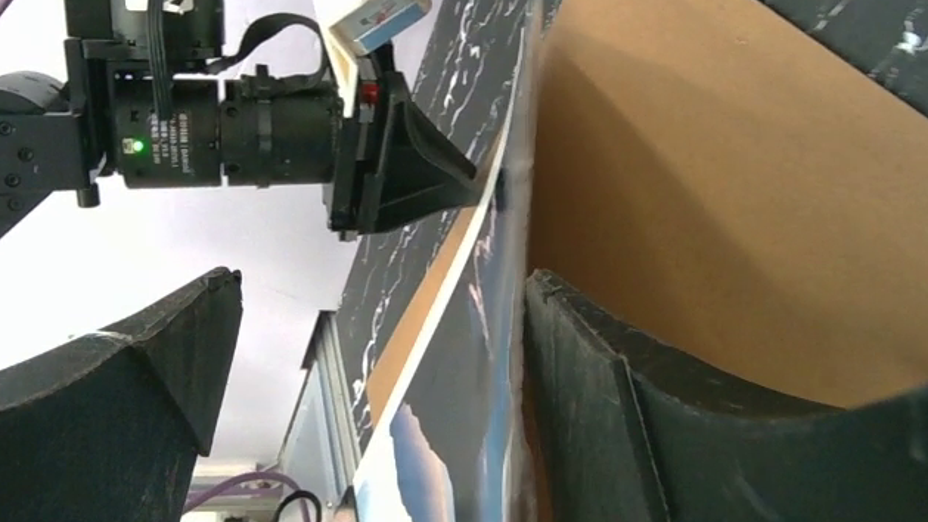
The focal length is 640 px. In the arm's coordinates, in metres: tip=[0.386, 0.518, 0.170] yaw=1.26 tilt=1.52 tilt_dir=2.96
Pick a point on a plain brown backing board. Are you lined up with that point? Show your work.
Plain brown backing board: at (770, 217)
Where the gripper would land if lowered straight down: (794, 350)
Error right in the image ≈ 0.008 m, ignoring height (the point only appears left of the landing spot because of the viewpoint)
Error up in the image ≈ 0.043 m
Image right, in the arm's axes = (cos(yaw), sin(yaw)) = (cos(1.26), sin(1.26)) = (0.306, 0.952)
Image up, in the arm's axes = (-sin(yaw), cos(yaw)) = (-0.952, 0.306)
Move = error right * image right + error up * image up = 0.008 * (0.306, 0.952) + 0.043 * (-0.952, 0.306) = (-0.038, 0.021) m
Target = tip + move = (0.386, 0.518) + (-0.038, 0.021) = (0.348, 0.539) m
Length of the move = sqrt((-0.038)^2 + 0.021^2) = 0.043 m
Lined up (within 0.02 m)? 0.043 >= 0.02, so no
